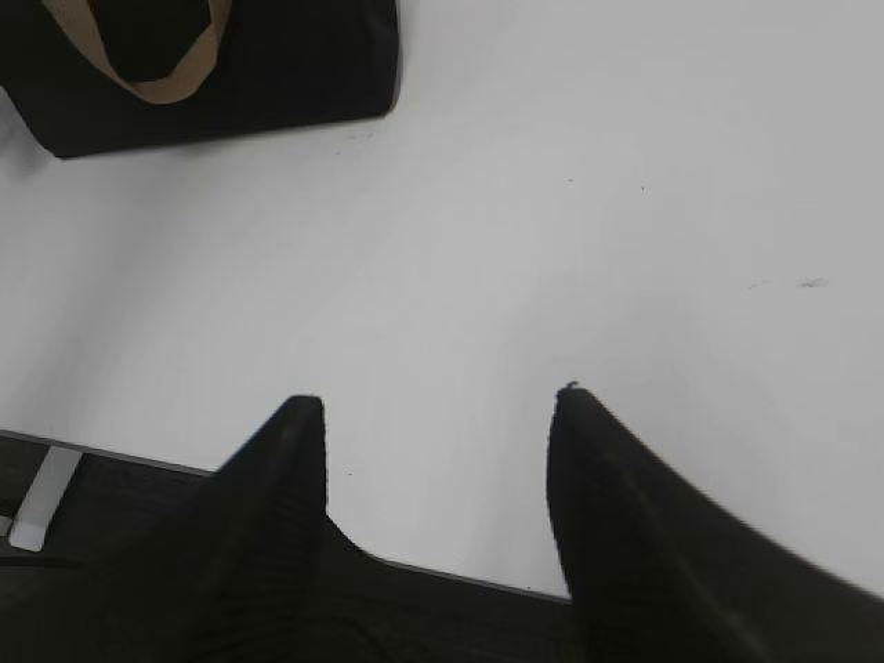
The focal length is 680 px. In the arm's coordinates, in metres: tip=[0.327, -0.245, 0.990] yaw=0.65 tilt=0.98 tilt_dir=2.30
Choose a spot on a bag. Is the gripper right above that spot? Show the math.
Bag: at (102, 75)
Spot straight below the gripper: (489, 614)
Offset right in the image ≈ -0.219 m
Offset up in the image ≈ 0.307 m
Image right, in the arm's axes = (cos(yaw), sin(yaw)) = (cos(0.65), sin(0.65)) = (0.796, 0.605)
Image up, in the arm's axes = (-sin(yaw), cos(yaw)) = (-0.605, 0.796)
Move = offset right × image right + offset up × image up = -0.219 × (0.796, 0.605) + 0.307 × (-0.605, 0.796) = (-0.360, 0.112) m
New position = tip + move = (0.327, -0.245) + (-0.360, 0.112) = (-0.033, -0.133) m
Distance to move = √((-0.360)² + 0.112²) = 0.377 m
Lined up (within 0.02 m)? 0.377 ≥ 0.02, so no
